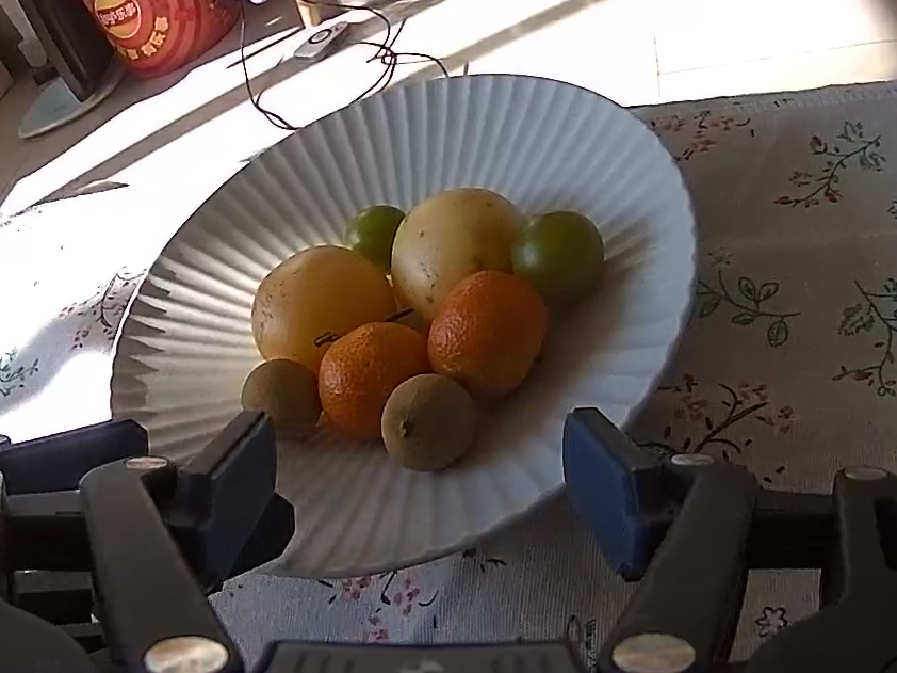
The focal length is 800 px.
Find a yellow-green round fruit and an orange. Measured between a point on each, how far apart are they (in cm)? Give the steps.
Yellow-green round fruit: at (452, 236), depth ~ 24.6 cm
Orange: at (487, 333), depth ~ 21.3 cm
Difference in the image plane ~ 2.8 cm
Depth difference = 24.6 - 21.3 = 3.3 cm
Distance = sqrt(difference in the image plane**2 + depth difference**2) = sqrt(2.8**2 + 3.3**2) = 4.3 cm
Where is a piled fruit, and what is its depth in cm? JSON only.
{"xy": [392, 333], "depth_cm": 23.0}
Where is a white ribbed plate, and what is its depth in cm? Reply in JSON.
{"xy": [545, 145], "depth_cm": 28.2}
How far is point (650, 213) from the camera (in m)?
0.233
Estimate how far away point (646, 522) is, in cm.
9.1
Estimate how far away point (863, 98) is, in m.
0.274
